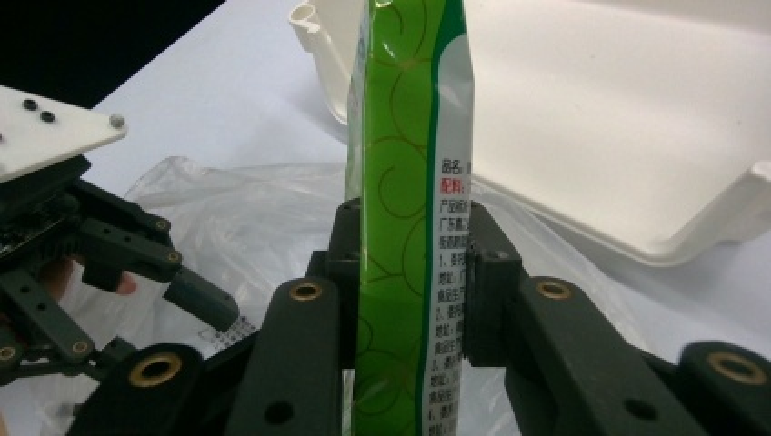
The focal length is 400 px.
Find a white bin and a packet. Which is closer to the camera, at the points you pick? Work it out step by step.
White bin: pixel (637, 117), depth ≈ 24.9 cm
Packet: pixel (400, 198), depth ≈ 7.2 cm
Depths: 7.2 < 24.9
Closer to the camera: packet
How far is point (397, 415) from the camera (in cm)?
7.7
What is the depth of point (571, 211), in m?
0.230
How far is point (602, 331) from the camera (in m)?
0.063
